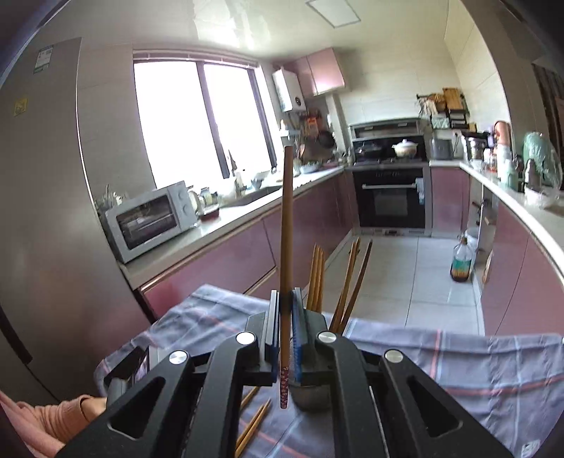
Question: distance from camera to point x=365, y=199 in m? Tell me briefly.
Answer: 2.21 m.

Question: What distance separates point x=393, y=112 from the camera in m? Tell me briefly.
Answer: Roughly 2.00 m from the viewpoint.

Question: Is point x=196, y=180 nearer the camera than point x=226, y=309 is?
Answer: No.

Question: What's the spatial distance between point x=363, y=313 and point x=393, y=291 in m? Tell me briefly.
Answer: approx 0.32 m

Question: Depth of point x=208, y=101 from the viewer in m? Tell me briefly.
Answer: It's 1.56 m away.

